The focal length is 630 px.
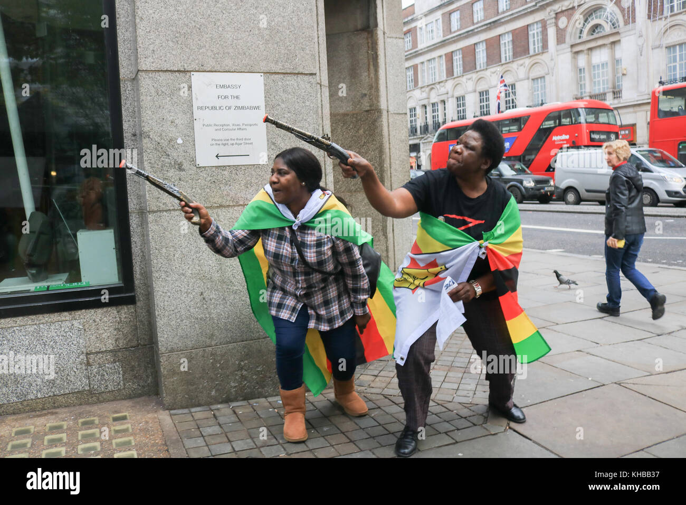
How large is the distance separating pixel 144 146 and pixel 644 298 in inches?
237

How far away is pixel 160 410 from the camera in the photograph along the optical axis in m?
4.37

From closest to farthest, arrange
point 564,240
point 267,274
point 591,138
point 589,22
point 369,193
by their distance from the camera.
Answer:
point 369,193, point 267,274, point 564,240, point 591,138, point 589,22

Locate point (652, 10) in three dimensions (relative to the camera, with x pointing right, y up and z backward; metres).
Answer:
(17.52, 13.70, -35.81)

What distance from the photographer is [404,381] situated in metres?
3.62

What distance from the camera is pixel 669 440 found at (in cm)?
360

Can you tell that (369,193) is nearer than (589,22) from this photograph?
Yes

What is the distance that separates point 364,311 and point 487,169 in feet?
3.75

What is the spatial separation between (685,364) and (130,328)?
424 cm

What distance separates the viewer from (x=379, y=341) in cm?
417

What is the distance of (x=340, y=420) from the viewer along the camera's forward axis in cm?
410

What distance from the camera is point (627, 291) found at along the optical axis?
793 centimetres

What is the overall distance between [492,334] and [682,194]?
57.6 ft

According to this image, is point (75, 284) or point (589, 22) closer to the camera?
point (75, 284)

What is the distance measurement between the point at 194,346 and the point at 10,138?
77.5 inches

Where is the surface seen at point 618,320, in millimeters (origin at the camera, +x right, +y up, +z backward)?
(2825, -700, -6480)

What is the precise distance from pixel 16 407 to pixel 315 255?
2368mm

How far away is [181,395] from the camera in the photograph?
4359 millimetres

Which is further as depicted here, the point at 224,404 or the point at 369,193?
the point at 224,404

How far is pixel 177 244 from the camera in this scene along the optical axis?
4.32m

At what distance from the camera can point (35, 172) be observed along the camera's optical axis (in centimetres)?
457

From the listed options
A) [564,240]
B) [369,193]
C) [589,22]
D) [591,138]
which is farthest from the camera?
[589,22]

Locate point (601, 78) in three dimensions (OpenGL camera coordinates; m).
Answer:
(16.22, 10.88, -39.72)
